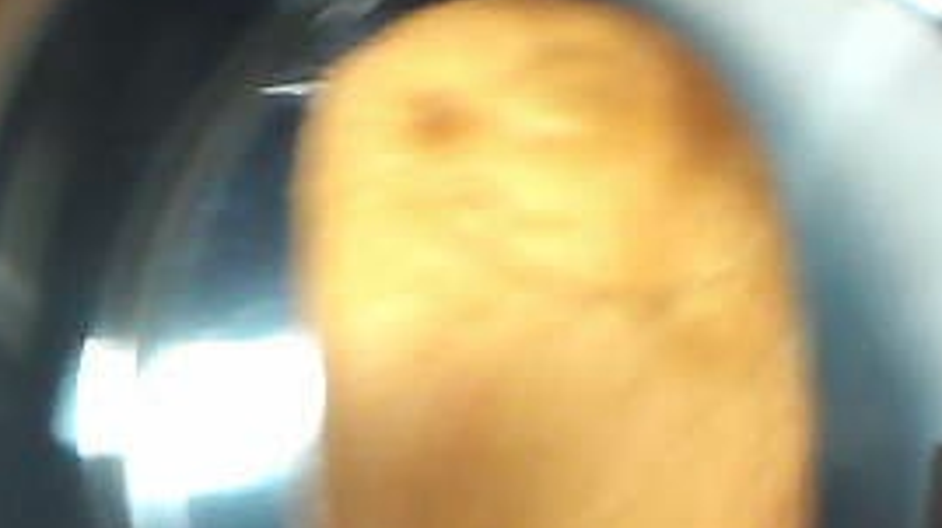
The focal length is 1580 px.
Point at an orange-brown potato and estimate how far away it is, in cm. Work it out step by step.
Pixel: (548, 438)
Edge pixels: (312, 465), (816, 454)
Apparent span = √((816 - 312)² + (465 - 454)²) = 504 px
Real span ≈ 4.7 cm
Distance from the camera = focal length · real span / apparent span = 1580 · 4.7 / 504 = 14.7 cm
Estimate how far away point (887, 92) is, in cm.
20.4
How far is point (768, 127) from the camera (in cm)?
21.0
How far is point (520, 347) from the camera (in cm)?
14.1
